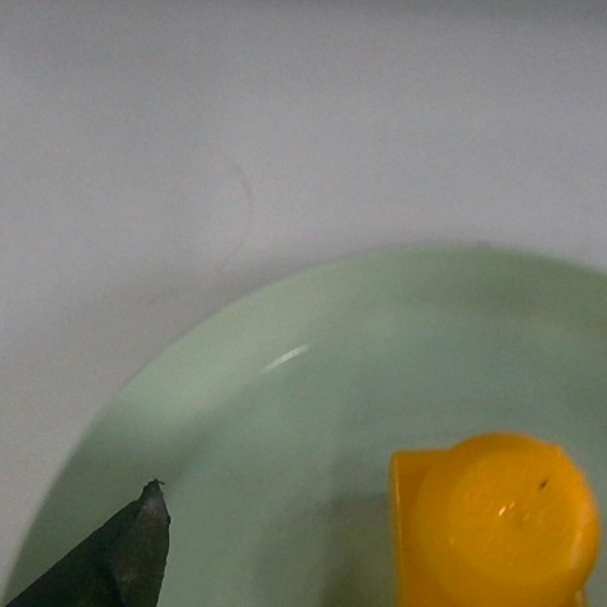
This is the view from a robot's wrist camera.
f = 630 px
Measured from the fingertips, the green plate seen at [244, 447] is 5.6 centimetres away.
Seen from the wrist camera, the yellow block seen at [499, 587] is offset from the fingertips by 1.0 centimetres to the right.
